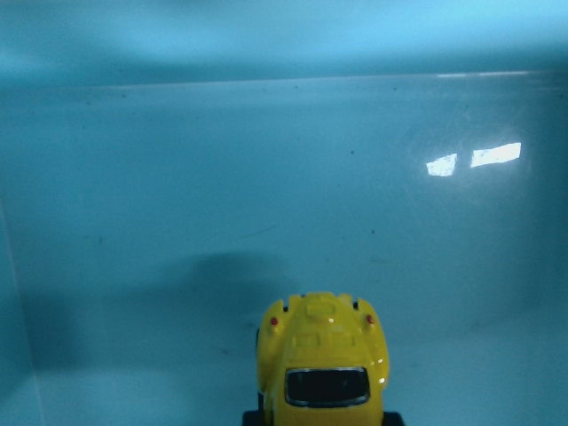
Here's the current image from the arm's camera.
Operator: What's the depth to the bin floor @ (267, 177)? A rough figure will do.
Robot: Around 0.19 m.
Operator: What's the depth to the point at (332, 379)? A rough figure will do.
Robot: Around 0.12 m.
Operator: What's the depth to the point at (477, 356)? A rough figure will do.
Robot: Around 0.21 m.
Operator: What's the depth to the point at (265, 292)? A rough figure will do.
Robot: Around 0.20 m.
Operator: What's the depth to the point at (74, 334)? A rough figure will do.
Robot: Around 0.19 m.
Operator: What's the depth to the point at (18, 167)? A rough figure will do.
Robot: Around 0.18 m.
